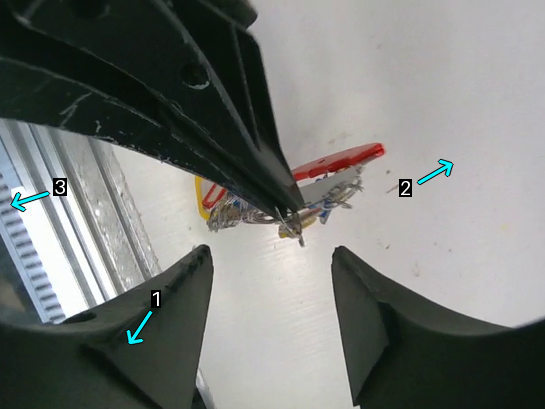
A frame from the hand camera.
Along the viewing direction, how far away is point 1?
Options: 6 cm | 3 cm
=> 6 cm
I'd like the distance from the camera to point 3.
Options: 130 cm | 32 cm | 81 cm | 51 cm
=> 32 cm
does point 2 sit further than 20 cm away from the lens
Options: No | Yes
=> Yes
